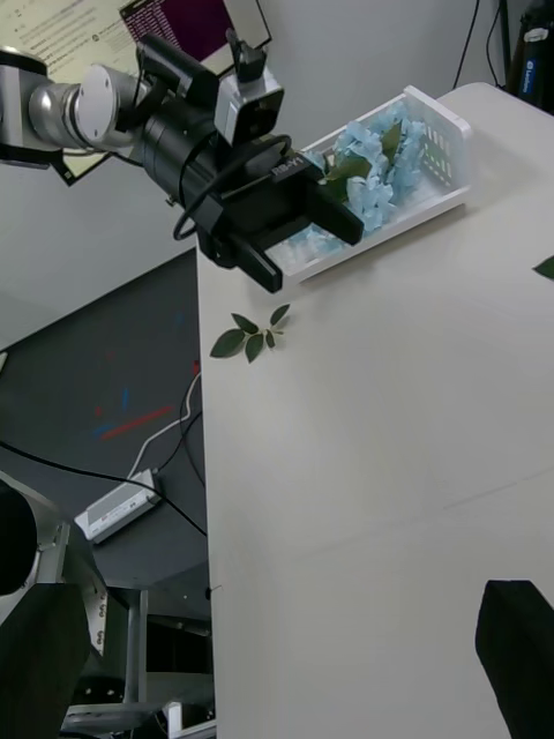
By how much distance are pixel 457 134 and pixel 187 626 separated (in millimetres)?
960

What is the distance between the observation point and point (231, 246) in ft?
1.167

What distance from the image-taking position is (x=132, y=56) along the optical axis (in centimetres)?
175.2

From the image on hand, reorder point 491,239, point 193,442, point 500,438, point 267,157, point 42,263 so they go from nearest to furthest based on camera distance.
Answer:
point 267,157 → point 500,438 → point 491,239 → point 193,442 → point 42,263

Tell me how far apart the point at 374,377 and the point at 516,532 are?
254 millimetres

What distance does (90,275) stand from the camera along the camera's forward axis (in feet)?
9.116

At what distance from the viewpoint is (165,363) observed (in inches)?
87.12

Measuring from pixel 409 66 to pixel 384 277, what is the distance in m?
2.039

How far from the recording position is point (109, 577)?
1.555 m

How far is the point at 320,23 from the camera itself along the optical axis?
201.3 cm

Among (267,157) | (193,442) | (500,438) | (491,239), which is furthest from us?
(193,442)

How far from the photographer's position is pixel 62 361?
266.6cm

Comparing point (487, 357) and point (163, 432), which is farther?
point (163, 432)

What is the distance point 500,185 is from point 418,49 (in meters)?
1.892

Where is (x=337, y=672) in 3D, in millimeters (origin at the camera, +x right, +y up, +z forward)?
(61, -279, 415)

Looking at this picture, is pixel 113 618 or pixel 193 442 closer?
pixel 113 618

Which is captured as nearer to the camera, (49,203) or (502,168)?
(502,168)

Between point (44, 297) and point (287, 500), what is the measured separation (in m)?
2.757

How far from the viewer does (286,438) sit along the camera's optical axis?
611mm

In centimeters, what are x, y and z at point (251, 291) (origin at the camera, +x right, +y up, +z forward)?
(-3.8, 15.2, 86.8)

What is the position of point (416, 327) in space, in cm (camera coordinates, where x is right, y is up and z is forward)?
(20.1, 6.1, 62.9)

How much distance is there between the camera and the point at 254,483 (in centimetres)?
58.9

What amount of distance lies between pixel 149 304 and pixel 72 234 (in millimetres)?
579
